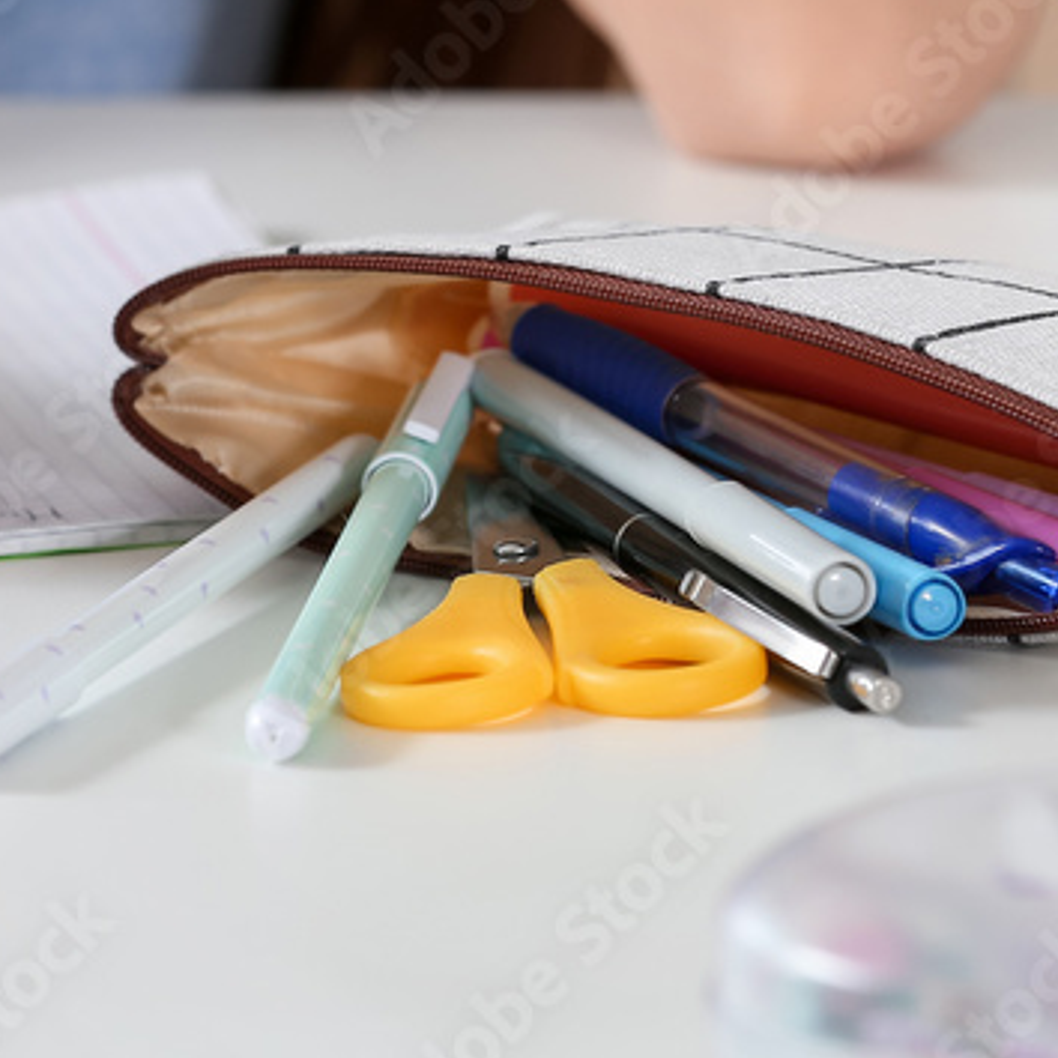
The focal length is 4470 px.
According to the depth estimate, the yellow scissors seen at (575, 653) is 553mm from the camera.
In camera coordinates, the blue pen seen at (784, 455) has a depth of 585mm.
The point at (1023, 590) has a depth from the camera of 562mm.
